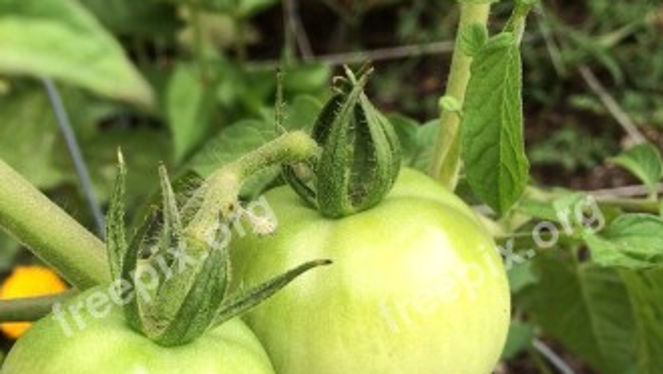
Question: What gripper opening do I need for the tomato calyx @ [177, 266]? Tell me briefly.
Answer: I'd estimate 1.3in.

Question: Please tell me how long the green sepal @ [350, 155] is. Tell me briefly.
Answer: About 1.2in, I think.

